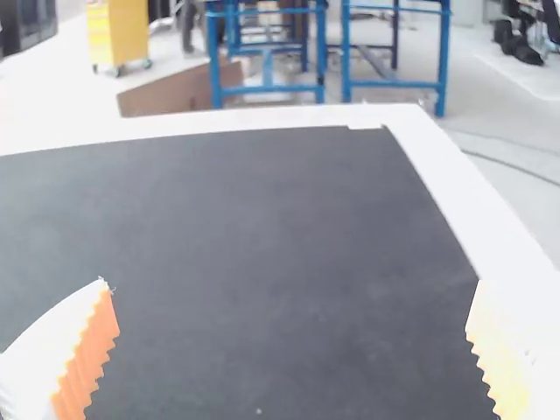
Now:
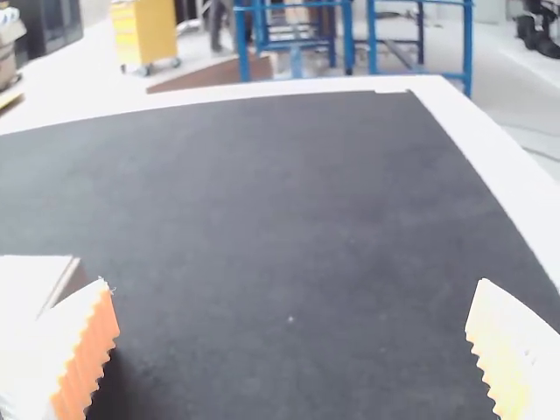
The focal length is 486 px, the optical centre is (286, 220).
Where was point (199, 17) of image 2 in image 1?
[171, 16]
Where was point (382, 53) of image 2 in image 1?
[355, 58]
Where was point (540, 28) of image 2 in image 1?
[517, 32]
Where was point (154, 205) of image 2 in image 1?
[123, 267]
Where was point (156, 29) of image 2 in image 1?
[129, 29]
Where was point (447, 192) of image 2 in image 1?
[421, 260]
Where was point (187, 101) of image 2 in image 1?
[156, 131]
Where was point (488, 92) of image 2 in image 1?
[462, 100]
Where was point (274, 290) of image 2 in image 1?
[245, 378]
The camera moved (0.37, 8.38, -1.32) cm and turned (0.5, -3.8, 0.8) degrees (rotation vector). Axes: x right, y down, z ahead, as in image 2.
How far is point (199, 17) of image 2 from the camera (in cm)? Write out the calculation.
Same point in image 1: (171, 16)
Lens distortion: too large to triangulate
Estimated depth ~ 644.3 cm
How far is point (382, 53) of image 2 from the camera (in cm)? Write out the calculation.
Same point in image 1: (355, 58)
Lens distortion: too large to triangulate
Estimated depth ~ 440.2 cm
